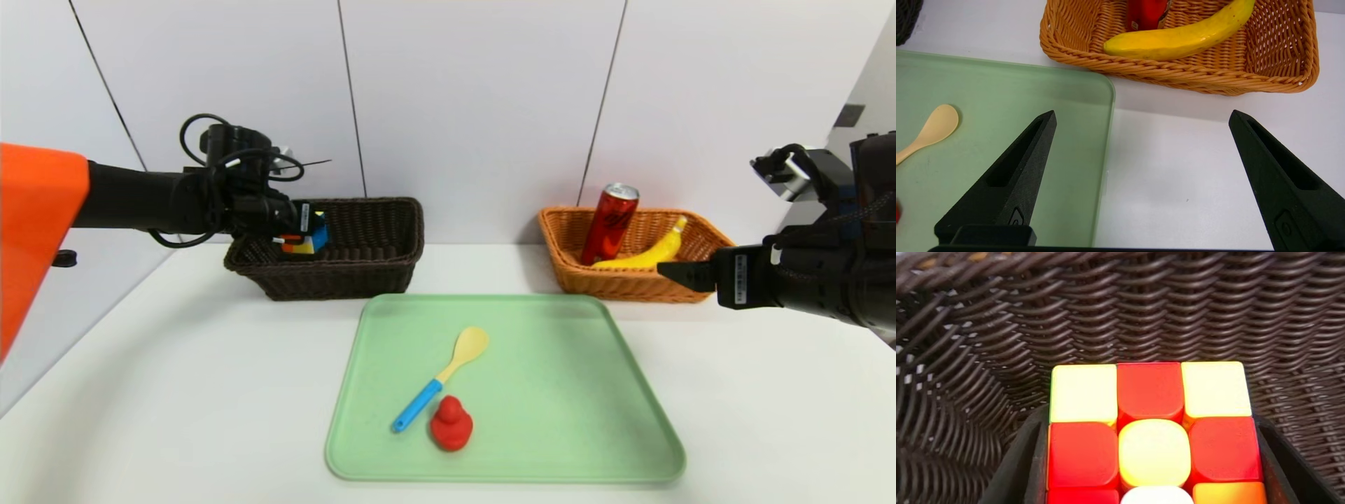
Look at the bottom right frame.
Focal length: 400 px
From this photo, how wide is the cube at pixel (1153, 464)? 20 millimeters
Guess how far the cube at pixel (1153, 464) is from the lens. 112 millimeters
